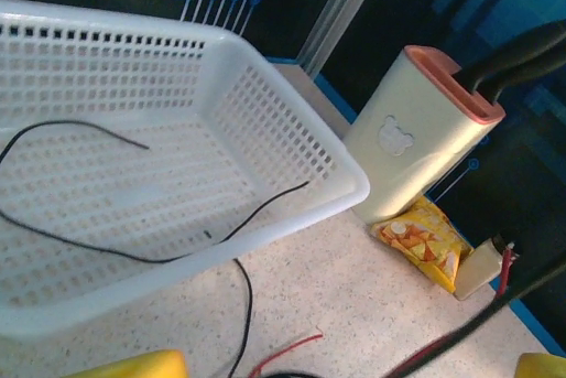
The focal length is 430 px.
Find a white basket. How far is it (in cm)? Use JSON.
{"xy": [231, 136], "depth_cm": 51.2}
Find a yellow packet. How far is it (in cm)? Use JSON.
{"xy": [421, 233], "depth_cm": 56.6}
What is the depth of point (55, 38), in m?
0.36
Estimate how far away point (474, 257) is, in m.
0.56
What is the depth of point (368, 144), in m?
0.54
